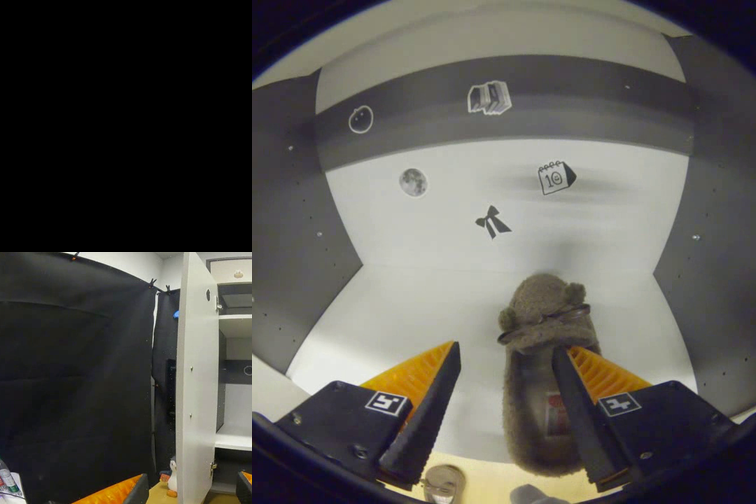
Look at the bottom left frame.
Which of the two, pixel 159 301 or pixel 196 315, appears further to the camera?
pixel 159 301

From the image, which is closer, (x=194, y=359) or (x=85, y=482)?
(x=194, y=359)

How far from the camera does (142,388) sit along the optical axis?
1.015 metres

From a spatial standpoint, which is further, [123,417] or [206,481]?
[123,417]

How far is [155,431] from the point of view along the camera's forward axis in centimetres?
102.2

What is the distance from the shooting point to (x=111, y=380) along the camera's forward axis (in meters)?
0.898

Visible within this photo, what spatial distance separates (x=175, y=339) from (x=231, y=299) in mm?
427

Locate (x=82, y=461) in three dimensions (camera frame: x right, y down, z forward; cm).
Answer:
(-24.4, 42.7, 77.0)

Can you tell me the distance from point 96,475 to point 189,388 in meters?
0.774

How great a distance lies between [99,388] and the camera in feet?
2.812

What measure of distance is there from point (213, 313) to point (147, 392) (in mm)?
676

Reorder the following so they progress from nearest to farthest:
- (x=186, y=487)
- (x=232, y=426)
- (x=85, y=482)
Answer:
1. (x=186, y=487)
2. (x=232, y=426)
3. (x=85, y=482)

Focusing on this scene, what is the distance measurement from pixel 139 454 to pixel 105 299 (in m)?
0.985

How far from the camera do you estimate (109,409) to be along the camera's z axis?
0.881m

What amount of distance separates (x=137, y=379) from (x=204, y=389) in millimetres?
630

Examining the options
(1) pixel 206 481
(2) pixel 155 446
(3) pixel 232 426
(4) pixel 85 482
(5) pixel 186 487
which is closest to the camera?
(5) pixel 186 487

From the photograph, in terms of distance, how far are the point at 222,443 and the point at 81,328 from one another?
0.776 meters

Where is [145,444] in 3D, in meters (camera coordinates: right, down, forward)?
(0.095, 0.443, 1.001)

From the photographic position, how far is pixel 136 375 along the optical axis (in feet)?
3.247

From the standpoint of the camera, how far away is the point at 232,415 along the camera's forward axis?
0.620 metres

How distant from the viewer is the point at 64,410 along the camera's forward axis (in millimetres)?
750

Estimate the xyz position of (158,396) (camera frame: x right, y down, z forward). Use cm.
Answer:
(18.5, 11.7, 101.0)

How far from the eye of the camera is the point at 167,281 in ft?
4.526
